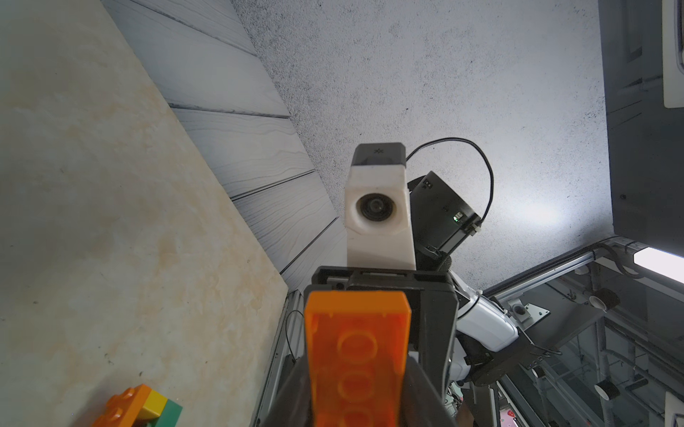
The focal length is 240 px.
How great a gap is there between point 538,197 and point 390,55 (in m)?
0.785

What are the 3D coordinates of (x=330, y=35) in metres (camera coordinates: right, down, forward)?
(-0.058, -0.535, 0.716)

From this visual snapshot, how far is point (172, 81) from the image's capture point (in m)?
0.500

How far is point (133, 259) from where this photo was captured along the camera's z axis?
0.287 meters

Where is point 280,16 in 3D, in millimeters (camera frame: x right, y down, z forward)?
(-193, -549, 667)

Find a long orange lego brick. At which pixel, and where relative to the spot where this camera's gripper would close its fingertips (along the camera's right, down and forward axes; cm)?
[357,332], offset (0.2, -2.1, -2.5)

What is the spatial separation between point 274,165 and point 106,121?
12.29 inches

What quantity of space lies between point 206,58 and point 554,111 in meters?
1.154

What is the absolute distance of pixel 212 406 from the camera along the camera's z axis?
1.001 ft

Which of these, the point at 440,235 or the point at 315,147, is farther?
the point at 315,147

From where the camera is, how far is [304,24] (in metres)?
0.689

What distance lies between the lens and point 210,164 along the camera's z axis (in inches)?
21.78

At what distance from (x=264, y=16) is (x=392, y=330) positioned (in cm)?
85.5

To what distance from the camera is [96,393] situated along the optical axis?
8.20 inches

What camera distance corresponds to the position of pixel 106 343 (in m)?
0.229

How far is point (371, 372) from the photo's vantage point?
0.072m

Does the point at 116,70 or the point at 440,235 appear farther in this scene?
the point at 116,70

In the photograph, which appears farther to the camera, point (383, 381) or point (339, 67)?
point (339, 67)
